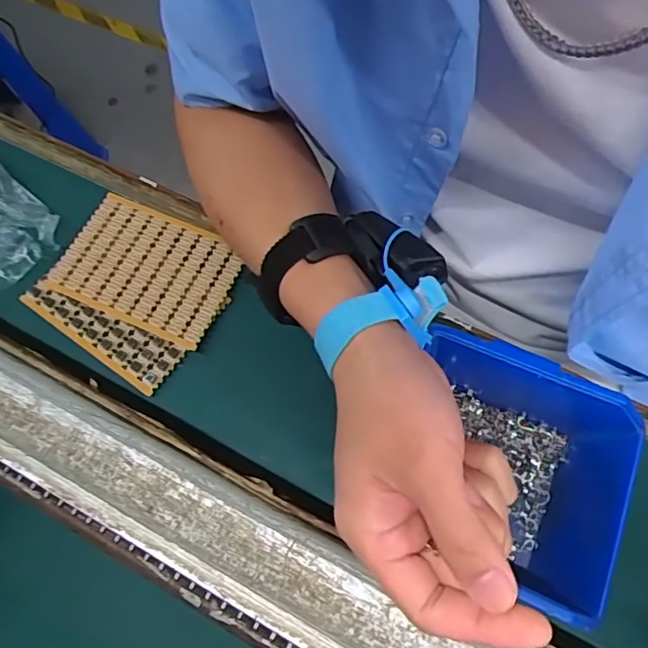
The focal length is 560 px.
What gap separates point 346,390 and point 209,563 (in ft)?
0.38

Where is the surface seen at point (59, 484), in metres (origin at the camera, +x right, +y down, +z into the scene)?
(-0.141, 0.086, 0.299)

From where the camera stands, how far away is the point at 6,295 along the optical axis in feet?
1.34

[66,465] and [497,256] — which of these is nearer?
[66,465]

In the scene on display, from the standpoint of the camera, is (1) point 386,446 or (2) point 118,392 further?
(2) point 118,392

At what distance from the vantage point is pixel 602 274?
0.892ft

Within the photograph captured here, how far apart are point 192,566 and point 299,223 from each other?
188 mm

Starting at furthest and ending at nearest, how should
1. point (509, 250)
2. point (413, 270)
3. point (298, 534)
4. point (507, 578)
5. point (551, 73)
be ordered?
point (509, 250) > point (413, 270) > point (298, 534) > point (551, 73) > point (507, 578)

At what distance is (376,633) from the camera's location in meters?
0.26

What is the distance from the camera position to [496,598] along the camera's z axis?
0.21 metres

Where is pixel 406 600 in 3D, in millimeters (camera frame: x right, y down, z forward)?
(33, 111, 223)

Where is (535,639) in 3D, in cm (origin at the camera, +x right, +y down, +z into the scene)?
(7.9, 11.7, 20.8)

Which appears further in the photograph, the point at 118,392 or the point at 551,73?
the point at 118,392

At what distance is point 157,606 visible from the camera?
0.41m

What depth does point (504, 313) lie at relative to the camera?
1.370 feet

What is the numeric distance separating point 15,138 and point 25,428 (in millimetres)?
300

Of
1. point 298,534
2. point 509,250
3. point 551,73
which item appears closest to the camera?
point 551,73

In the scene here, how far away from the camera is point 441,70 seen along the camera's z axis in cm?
26.8

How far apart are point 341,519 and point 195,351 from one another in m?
0.18

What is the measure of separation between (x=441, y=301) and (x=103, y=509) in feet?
0.68

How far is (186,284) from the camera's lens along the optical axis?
0.40 m

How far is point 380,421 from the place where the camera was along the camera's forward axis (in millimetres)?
235

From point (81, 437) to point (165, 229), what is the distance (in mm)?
179
